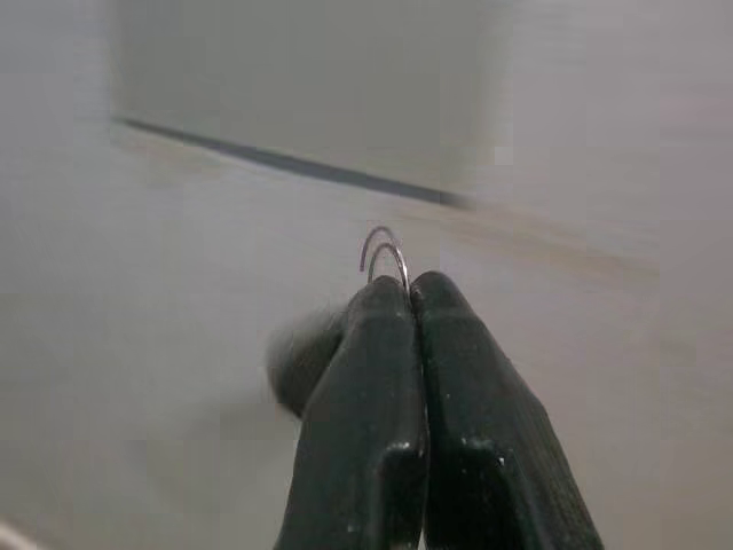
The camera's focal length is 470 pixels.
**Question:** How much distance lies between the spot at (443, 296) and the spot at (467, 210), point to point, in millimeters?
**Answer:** about 230 millimeters

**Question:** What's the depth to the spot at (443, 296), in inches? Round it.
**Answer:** about 3 inches

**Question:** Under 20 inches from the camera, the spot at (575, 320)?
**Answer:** yes

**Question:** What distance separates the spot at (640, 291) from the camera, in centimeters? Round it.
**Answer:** about 28 centimeters

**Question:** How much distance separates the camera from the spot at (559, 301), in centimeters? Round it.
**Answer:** about 30 centimeters

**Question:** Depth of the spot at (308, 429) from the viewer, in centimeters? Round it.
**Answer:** about 6 centimeters

